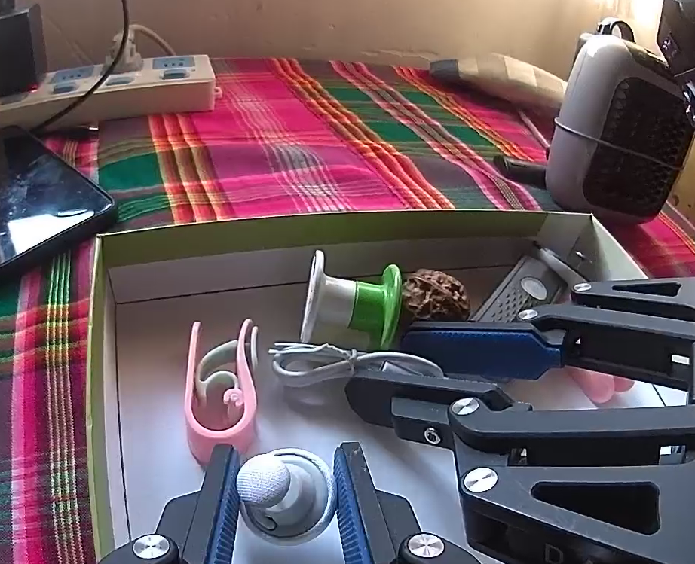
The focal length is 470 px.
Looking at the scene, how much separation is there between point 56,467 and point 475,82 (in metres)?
0.50

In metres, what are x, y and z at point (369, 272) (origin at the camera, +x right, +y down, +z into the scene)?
(0.010, -0.004, 0.203)

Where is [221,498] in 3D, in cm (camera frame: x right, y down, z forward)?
(-2.6, 4.6, 8.9)

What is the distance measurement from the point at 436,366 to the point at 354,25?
46.6 centimetres

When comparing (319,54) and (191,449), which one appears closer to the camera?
(191,449)

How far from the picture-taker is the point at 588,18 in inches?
22.09

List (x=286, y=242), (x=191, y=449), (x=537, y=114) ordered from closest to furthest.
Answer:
(x=191, y=449)
(x=286, y=242)
(x=537, y=114)

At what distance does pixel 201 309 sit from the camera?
0.17 meters

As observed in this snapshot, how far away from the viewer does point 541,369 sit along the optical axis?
0.14 meters

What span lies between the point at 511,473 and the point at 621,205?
28.7 centimetres

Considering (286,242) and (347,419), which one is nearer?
(347,419)

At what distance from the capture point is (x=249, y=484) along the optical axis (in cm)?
9.4

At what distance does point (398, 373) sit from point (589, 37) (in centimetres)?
27.0

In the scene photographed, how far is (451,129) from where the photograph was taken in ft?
1.24

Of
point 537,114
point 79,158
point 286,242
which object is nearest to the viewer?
point 286,242

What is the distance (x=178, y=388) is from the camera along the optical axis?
5.71 inches

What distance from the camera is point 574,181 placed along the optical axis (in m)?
0.29

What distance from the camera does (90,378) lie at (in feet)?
0.34

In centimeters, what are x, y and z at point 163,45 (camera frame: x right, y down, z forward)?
(-16.3, -23.0, 37.5)

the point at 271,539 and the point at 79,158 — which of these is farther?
the point at 79,158

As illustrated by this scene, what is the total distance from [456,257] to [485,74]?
331 millimetres

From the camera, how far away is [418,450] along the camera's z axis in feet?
0.48
